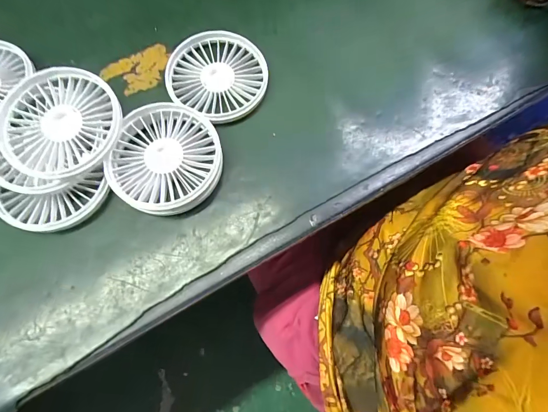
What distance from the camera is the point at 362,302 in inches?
11.33

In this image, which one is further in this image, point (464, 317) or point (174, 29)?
point (174, 29)

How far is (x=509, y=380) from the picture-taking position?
13.9cm

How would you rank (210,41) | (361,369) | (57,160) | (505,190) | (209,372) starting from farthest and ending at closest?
(209,372) > (210,41) > (361,369) > (57,160) > (505,190)

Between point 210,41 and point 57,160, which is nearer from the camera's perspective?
point 57,160

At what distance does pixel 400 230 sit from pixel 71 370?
0.938ft

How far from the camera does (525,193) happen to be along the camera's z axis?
7.98 inches

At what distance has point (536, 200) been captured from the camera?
7.62 inches

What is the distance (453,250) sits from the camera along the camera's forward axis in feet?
0.62

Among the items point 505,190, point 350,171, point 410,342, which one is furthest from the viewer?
point 350,171

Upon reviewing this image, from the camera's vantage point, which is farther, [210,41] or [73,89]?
[210,41]

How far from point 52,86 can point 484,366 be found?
0.34 metres

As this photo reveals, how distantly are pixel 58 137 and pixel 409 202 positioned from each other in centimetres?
31.1

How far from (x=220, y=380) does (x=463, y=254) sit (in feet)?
2.84

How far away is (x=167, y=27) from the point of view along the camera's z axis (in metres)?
0.32

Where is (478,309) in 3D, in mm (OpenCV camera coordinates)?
(105, 53, 167)

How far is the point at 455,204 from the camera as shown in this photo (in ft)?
0.75

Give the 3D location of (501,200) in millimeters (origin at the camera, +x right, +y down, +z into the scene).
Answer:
(146, -4, 209)

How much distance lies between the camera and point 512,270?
15.8 cm

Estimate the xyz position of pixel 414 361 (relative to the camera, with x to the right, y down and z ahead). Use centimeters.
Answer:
(8.1, 8.9, 18.7)

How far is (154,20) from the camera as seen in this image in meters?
0.31

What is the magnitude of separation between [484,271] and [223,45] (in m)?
0.28

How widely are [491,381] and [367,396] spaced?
13.7 cm
